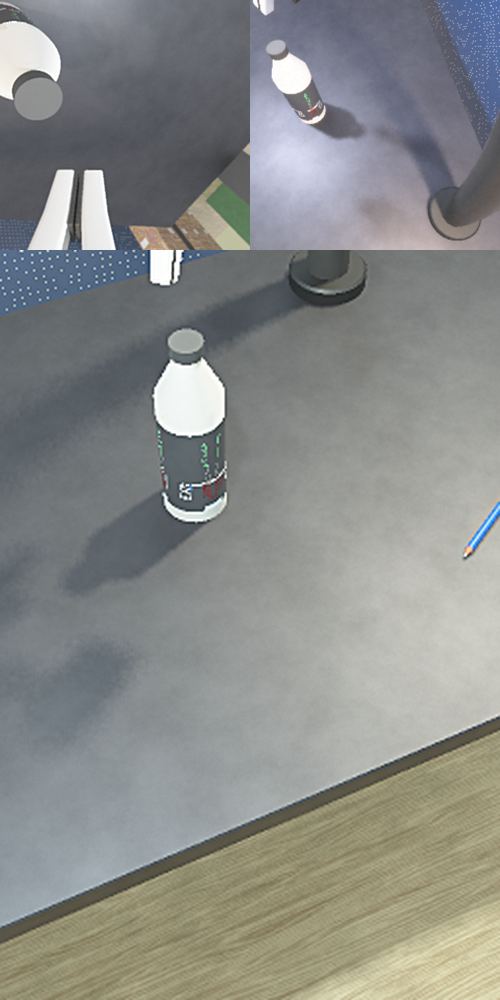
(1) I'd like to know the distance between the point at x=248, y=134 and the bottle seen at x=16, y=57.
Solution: 33.2 inches
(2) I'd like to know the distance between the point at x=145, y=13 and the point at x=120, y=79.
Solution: 4.5 inches
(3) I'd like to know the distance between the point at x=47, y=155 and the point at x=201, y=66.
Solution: 14.7 inches
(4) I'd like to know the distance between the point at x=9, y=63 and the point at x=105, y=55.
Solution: 9.4 inches
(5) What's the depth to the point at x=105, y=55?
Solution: 14.6 inches
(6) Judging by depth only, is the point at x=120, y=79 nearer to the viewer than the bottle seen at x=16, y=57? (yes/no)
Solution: no
